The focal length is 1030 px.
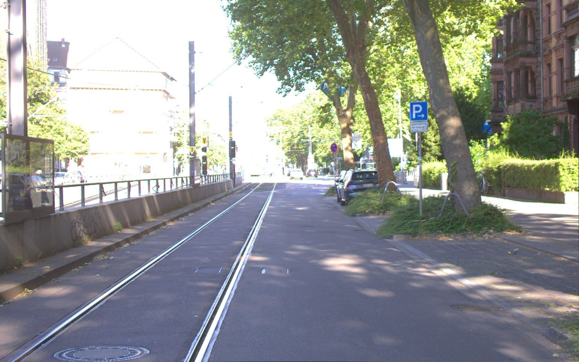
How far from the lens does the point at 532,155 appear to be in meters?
46.2

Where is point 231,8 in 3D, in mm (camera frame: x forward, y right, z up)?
(38191, -2086, 6185)

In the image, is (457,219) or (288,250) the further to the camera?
(457,219)

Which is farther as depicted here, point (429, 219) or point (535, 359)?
point (429, 219)

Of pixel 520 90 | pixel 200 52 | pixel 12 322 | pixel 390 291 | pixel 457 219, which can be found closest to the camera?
pixel 12 322

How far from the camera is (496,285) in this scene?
13.5 metres

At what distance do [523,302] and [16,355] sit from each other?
19.4ft

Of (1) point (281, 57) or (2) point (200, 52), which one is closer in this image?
(2) point (200, 52)

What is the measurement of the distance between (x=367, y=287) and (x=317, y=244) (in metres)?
7.61

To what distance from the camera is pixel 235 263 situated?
1640 cm

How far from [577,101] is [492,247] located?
3529 centimetres

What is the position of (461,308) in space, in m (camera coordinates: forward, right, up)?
(11.61, 1.96, -1.46)

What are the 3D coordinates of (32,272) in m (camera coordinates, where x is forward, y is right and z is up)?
(13.73, -3.39, -1.25)

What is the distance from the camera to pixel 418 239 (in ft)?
71.5

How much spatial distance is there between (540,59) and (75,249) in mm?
49624

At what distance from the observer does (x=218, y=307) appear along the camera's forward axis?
11.4 meters

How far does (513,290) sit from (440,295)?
3.36 ft

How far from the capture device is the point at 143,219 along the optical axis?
85.1 ft

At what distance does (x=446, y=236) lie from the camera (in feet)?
71.6

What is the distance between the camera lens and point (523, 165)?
142 ft

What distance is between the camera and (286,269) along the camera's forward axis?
15.5 meters

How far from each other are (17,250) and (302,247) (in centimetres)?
723

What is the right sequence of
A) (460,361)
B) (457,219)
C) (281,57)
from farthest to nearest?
(281,57)
(457,219)
(460,361)
